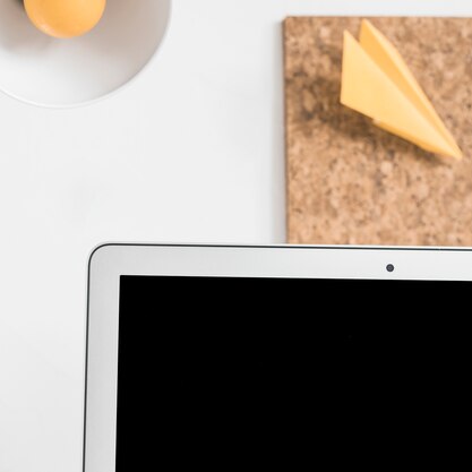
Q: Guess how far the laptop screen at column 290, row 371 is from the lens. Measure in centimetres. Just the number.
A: 55.7
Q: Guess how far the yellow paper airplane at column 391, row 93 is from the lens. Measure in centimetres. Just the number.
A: 76.6
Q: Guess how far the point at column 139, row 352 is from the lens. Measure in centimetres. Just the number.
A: 55.9
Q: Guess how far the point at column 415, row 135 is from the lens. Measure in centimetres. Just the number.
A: 77.2
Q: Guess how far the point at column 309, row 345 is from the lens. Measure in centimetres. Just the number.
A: 55.8
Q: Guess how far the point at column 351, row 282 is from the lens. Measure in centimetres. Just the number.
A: 56.2
